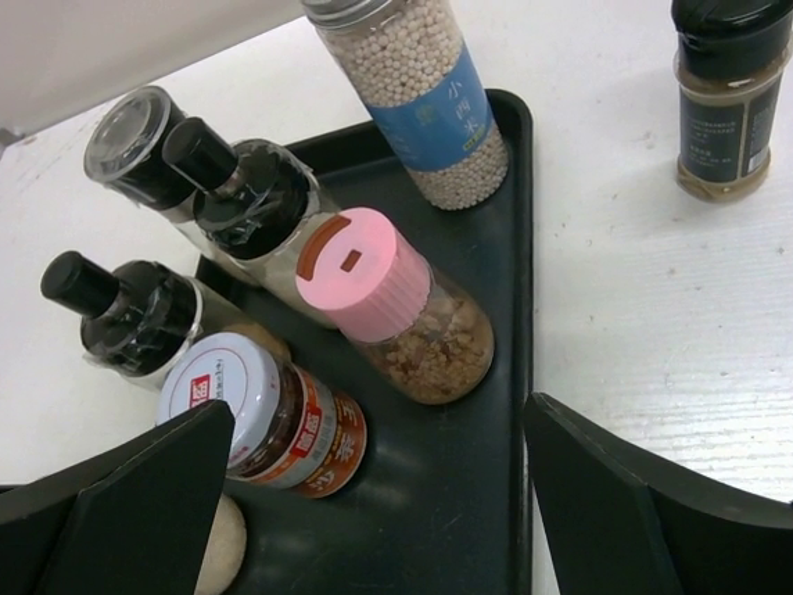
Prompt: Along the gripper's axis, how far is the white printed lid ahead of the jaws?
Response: 0.063 m

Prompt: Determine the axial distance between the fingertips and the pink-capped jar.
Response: 0.072 m

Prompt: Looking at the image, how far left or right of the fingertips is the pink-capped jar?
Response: right by 0.015 m

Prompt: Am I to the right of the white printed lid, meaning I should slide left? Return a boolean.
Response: true

